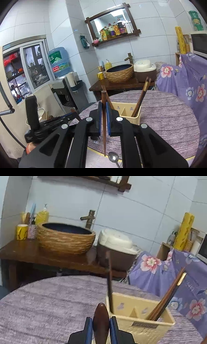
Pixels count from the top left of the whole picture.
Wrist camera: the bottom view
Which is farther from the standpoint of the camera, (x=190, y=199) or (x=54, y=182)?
(x=190, y=199)

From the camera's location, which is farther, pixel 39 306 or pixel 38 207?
pixel 38 207

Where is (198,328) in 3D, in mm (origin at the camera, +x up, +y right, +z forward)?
(-382, 579, 633)

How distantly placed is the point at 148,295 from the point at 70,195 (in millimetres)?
922

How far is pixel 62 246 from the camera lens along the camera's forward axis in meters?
0.747

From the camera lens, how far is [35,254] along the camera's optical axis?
2.387 ft

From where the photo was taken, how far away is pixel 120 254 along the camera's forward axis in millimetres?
755

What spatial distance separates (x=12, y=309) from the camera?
12.88 inches

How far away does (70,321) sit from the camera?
0.360 m

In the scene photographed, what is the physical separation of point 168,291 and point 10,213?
37.23 inches

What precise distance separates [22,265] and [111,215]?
31.07 inches

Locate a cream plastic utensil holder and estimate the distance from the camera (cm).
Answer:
[144,323], 22.4 cm

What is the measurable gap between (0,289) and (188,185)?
1859 millimetres

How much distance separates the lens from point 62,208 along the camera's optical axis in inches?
41.57

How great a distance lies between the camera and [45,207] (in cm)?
97.9

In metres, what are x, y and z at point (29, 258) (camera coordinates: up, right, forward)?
(0.021, -0.397, 0.696)

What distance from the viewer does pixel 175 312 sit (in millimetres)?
537

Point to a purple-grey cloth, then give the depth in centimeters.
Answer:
(45, 314), 35.8 centimeters

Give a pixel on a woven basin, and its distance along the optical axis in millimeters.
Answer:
(66,241), 736 millimeters

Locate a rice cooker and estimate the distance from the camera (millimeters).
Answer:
(114, 250), 741 millimeters

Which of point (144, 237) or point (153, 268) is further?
point (144, 237)
